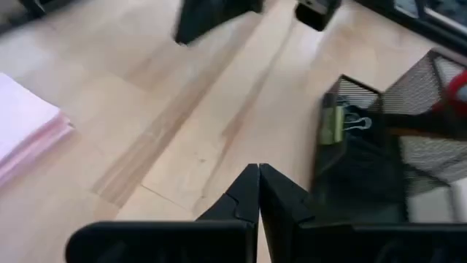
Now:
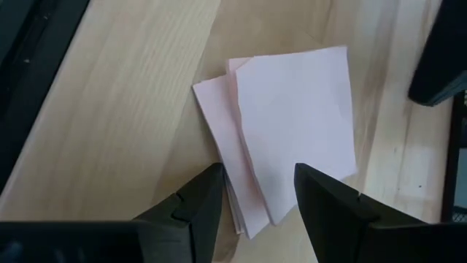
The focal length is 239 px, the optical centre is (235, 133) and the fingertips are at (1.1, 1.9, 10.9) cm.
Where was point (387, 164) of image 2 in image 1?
[185, 172]
